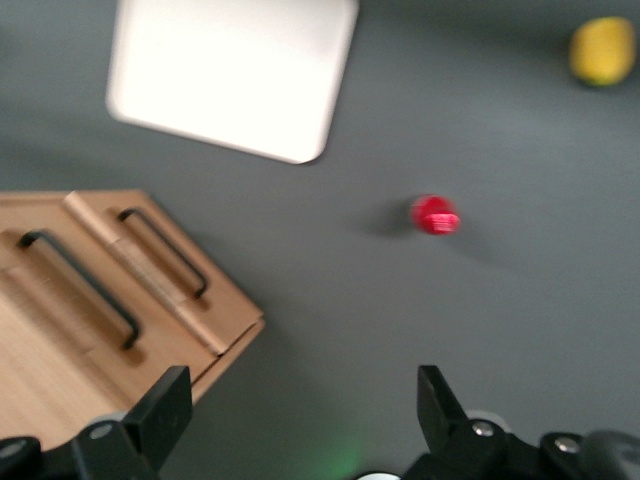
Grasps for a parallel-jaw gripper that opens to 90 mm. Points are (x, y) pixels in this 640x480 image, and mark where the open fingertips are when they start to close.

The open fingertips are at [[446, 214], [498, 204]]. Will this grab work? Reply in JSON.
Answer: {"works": false, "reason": "finger_hits_object"}

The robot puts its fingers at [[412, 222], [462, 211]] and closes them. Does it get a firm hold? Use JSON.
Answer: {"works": true}

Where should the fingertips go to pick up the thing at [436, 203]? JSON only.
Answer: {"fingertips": [[426, 250], [446, 189]]}

